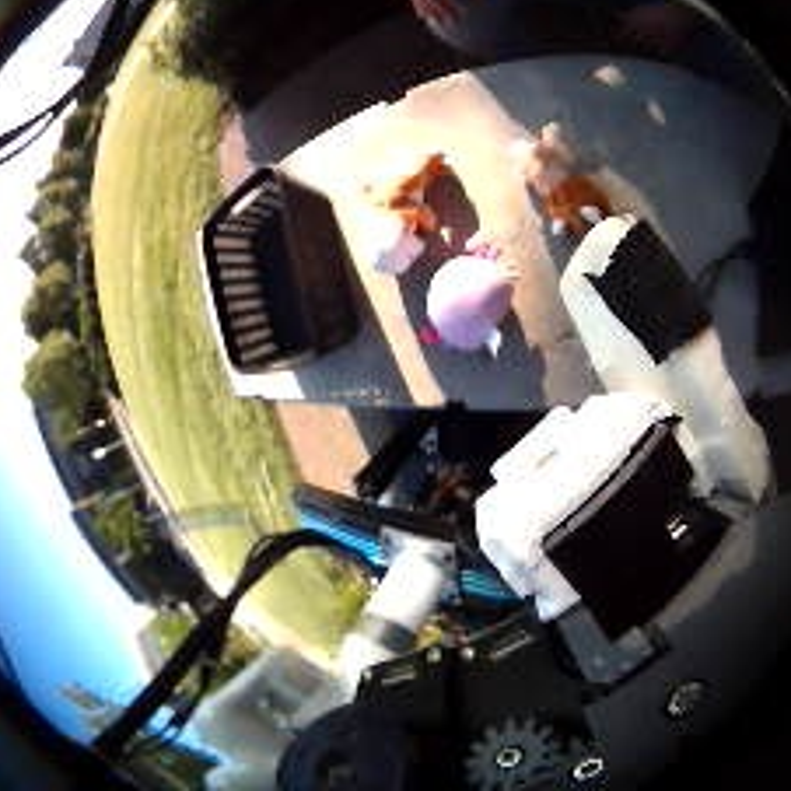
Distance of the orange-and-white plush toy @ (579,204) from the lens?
0.239 m.
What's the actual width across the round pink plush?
0.108 m.
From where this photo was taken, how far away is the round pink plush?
0.318 m.
